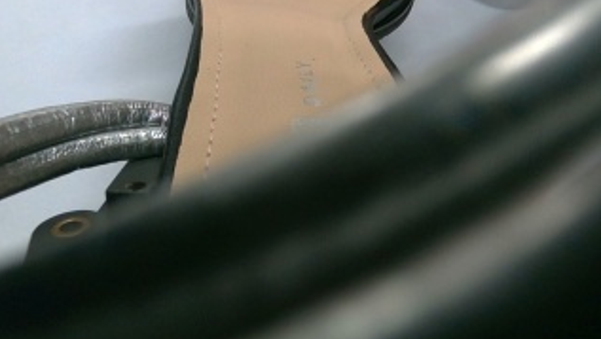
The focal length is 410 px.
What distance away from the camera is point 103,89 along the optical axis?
0.542 ft

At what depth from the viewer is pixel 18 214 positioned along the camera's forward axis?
13.4 centimetres

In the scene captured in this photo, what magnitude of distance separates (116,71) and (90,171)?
5.1cm

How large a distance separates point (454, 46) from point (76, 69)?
17.5cm

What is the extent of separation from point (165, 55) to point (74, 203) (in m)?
0.077

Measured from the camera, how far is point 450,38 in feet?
0.678

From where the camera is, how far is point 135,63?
174 millimetres

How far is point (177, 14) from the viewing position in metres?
0.194

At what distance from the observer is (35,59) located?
169 millimetres

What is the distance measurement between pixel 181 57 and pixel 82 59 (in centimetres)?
4.2

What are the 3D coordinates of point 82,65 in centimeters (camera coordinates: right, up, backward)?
(-9.4, 4.5, -17.1)

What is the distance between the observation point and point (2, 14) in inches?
7.12

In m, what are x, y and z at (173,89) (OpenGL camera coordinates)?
(-0.054, 0.034, -0.170)

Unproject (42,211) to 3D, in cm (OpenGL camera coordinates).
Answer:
(-8.8, -1.4, -13.6)

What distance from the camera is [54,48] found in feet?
0.570

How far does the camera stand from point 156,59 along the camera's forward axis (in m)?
0.177
